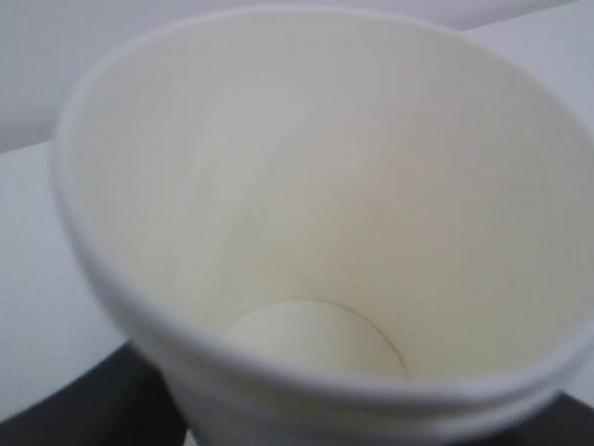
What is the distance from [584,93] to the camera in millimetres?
318

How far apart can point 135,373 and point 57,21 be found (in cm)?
22.4

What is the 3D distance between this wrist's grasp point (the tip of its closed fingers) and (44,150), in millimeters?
204

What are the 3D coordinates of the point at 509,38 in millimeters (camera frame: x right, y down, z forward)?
(178, -142, 388)

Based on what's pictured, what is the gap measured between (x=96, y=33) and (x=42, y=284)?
14.4 cm

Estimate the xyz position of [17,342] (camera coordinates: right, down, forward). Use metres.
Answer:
(-0.101, 0.048, 0.166)

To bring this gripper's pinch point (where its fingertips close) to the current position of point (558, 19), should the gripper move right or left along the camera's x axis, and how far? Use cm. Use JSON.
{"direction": "right", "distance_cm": 23.9}

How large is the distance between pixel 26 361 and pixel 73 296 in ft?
0.094

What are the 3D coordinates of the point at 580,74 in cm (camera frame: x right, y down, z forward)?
(21.0, -9.8, 34.1)

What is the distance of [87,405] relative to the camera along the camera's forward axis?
0.071 m

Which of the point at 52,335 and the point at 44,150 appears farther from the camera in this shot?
the point at 44,150

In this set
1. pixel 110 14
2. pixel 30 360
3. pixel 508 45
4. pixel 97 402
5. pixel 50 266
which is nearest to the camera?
pixel 97 402

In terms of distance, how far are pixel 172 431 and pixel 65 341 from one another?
0.323ft

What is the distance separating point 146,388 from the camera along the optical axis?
0.077 meters

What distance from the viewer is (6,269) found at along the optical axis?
0.625 ft

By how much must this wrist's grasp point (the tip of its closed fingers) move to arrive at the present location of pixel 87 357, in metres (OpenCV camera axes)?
(-0.076, 0.021, 0.042)

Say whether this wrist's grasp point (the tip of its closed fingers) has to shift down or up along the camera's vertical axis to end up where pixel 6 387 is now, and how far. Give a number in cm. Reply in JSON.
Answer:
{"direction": "down", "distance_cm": 2.8}

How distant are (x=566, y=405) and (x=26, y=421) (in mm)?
81

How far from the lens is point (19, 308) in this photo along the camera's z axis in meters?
0.177

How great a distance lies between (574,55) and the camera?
0.366 m

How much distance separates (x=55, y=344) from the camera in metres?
0.166

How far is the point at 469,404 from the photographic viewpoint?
0.243ft

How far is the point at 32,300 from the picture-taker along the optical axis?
0.590 feet

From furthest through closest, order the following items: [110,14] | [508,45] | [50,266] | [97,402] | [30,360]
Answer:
1. [508,45]
2. [110,14]
3. [50,266]
4. [30,360]
5. [97,402]

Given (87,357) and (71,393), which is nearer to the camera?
(71,393)

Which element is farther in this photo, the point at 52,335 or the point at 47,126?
the point at 47,126
